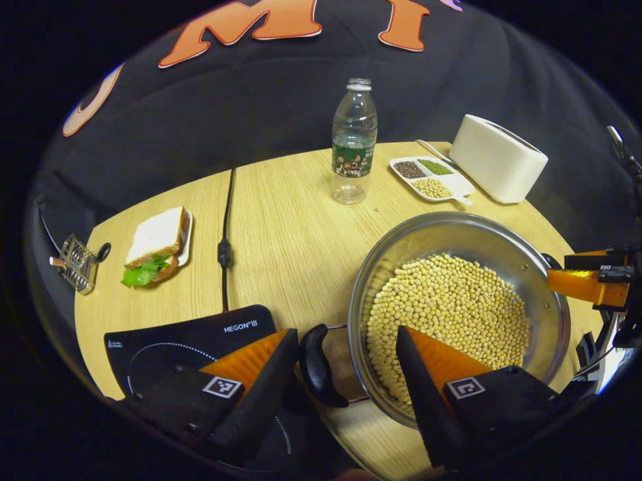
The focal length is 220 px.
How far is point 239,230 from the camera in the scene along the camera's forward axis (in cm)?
30.0

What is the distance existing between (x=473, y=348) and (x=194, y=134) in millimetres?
649

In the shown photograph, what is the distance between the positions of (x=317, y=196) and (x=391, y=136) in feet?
1.183

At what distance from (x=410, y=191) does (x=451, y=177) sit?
4.52 inches

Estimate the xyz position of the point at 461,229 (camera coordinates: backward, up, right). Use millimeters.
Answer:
(-215, 16, 168)

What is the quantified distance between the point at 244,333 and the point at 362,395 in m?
0.131

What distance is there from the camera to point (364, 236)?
28.6 cm

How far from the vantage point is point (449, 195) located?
1.060 feet

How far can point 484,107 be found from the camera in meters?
0.353

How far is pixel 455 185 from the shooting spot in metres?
0.346

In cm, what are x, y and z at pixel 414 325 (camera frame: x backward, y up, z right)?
(-19.5, -10.4, 9.8)

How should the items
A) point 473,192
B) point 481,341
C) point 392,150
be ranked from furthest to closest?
point 392,150 → point 473,192 → point 481,341

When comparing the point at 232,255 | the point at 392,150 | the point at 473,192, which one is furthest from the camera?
the point at 392,150

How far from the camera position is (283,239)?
0.941 ft

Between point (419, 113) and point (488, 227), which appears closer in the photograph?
point (488, 227)

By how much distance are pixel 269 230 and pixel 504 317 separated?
0.351m

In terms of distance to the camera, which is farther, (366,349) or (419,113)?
(419,113)

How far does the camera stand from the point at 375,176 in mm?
391

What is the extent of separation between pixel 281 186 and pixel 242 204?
8.1cm

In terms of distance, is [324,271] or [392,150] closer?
[324,271]

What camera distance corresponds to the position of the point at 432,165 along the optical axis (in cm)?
40.5

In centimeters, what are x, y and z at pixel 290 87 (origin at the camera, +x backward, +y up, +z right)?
(-34.3, 37.8, -8.0)

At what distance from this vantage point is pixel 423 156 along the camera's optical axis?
16.77 inches
